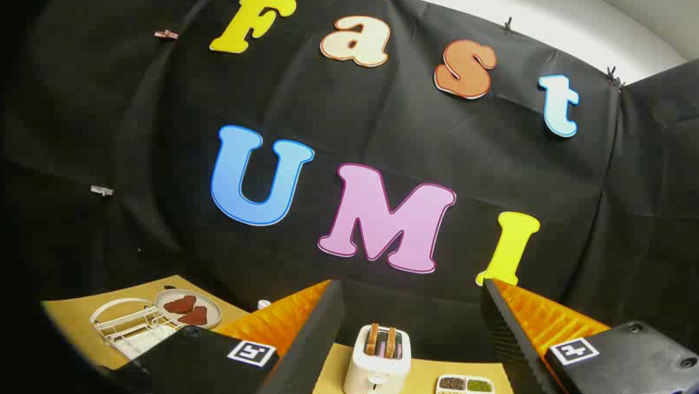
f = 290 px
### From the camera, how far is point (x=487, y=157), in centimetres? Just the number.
82.1

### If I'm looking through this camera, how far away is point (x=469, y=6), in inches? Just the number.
35.1

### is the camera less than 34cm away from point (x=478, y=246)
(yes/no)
no

